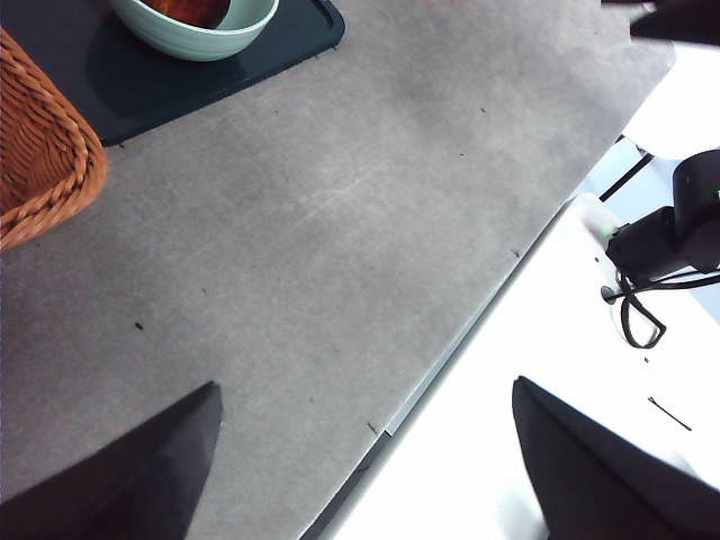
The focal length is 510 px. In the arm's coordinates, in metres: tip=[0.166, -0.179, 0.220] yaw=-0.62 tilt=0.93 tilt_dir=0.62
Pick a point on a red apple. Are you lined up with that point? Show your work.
Red apple: pixel (210, 17)
Spot straight below the gripper: (227, 484)
Gap right in the picture ≈ -0.057 m
Gap up in the picture ≈ 0.296 m
Picture right, in the arm's axes = (cos(yaw), sin(yaw)) = (cos(-0.62), sin(-0.62)) = (0.814, -0.581)
Picture up, in the arm's axes = (-sin(yaw), cos(yaw)) = (0.581, 0.814)
Move = gap right × picture right + gap up × picture up = -0.057 × (0.814, -0.581) + 0.296 × (0.581, 0.814) = (0.126, 0.274) m
New position = tip + move = (0.166, -0.179) + (0.126, 0.274) = (0.292, 0.095) m
Length of the move = √(0.126² + 0.274²) = 0.302 m
Lined up (within 0.02 m)? 0.302 ≥ 0.02, so no
